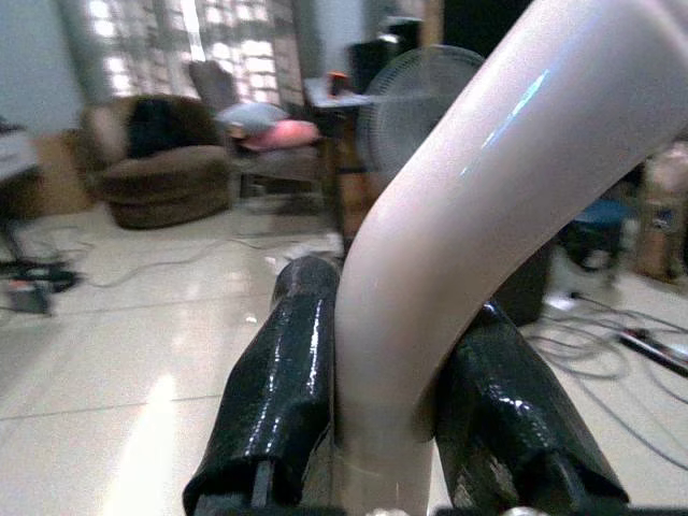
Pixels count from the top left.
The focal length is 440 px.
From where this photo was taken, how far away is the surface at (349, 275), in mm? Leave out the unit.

69

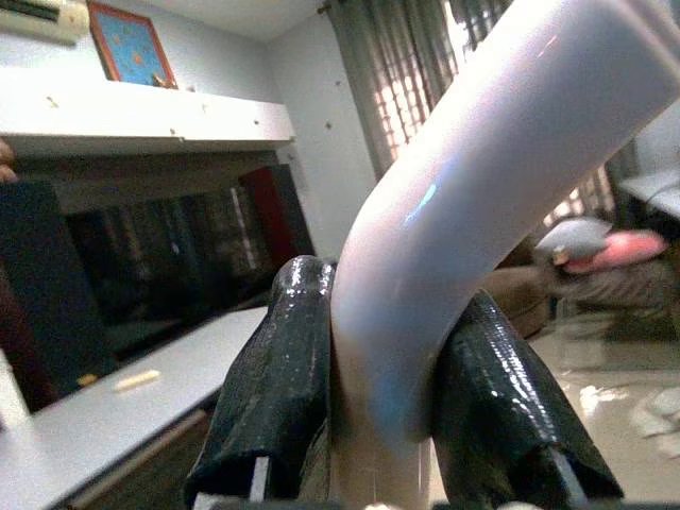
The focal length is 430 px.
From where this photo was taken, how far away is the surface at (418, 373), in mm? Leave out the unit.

68

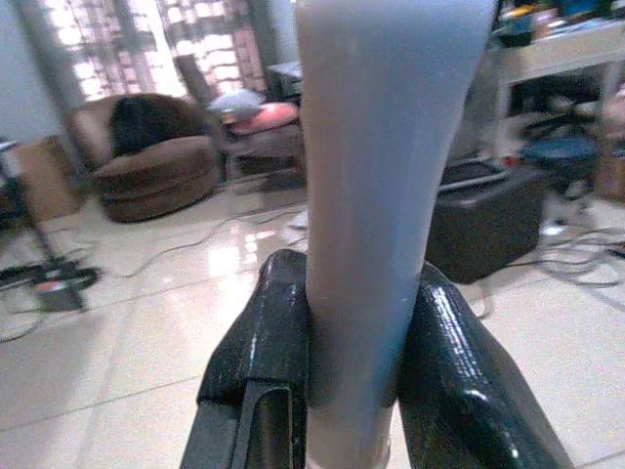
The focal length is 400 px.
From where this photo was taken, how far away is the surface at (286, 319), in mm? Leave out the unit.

66

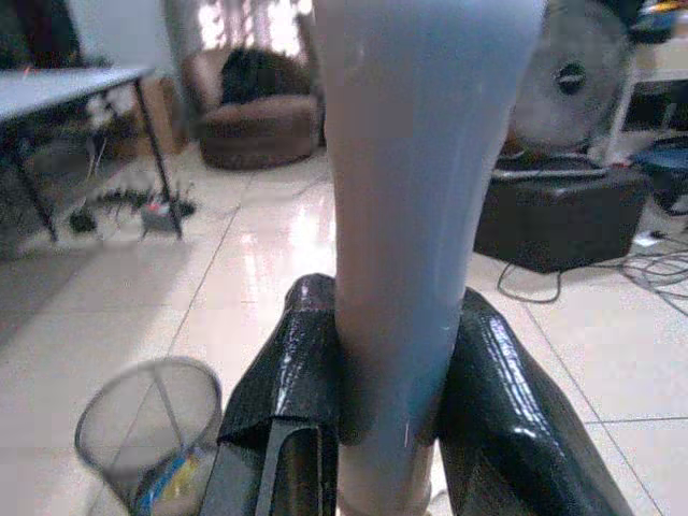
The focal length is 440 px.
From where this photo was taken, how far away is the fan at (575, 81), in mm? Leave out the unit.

1239

